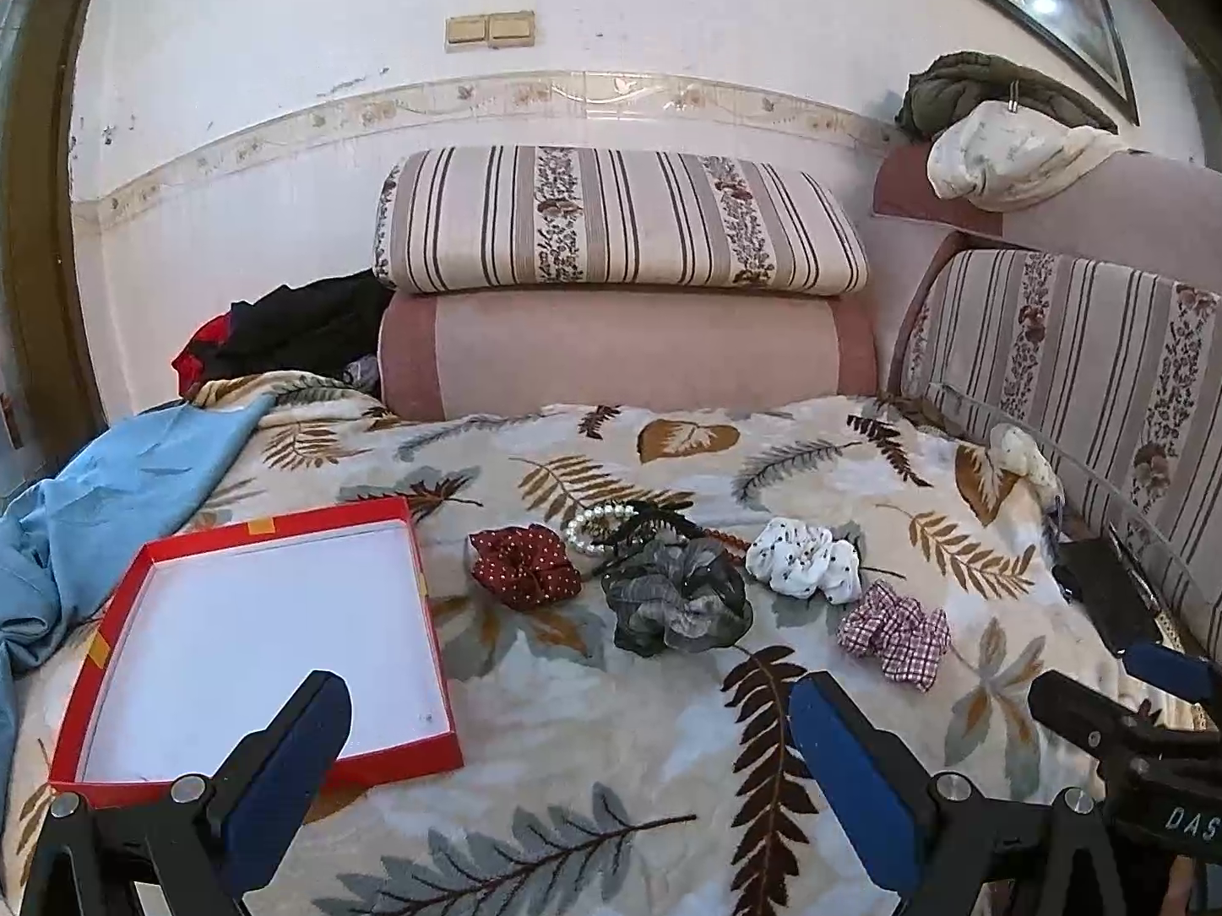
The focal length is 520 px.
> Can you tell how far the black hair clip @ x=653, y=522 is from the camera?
41.2 centimeters or so.
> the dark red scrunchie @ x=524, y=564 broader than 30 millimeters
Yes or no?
Yes.
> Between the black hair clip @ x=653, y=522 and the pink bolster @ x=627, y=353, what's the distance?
Best guess: 38.4 centimeters.
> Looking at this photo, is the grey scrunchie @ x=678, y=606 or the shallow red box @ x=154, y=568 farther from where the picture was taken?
The farther one is the shallow red box.
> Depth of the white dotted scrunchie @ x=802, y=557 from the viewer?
Its depth is about 36.2 centimeters.
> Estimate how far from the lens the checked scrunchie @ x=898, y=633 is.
It's about 27.4 centimeters away.
